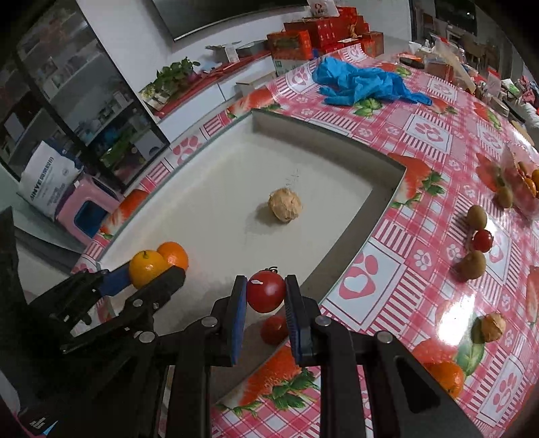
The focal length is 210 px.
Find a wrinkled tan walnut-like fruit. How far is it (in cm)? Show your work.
Location: (285, 204)
Endpoints: (275, 190), (295, 217)
Span in pixels = √((295 - 275)² + (217 - 190)²) = 34 px
Physical span ≈ 2.9 cm
Depth = focal length · physical span / span in pixels = 210 · 2.9 / 34 = 17.9 cm
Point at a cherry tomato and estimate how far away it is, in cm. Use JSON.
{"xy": [266, 288], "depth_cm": 11.2}
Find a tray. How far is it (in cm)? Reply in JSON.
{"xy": [210, 207], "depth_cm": 22.4}
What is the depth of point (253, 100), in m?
0.275
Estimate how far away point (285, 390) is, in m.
0.125
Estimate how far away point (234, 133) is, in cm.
25.4
